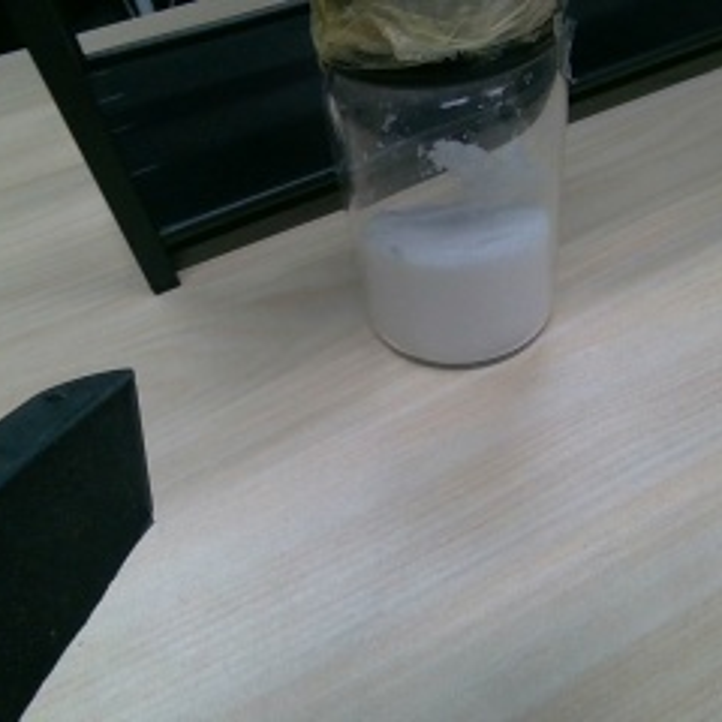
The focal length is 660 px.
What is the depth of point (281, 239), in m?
0.336
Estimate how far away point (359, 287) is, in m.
0.306
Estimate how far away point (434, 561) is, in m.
0.215
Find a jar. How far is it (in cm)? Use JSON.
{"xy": [449, 127], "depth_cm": 20.8}
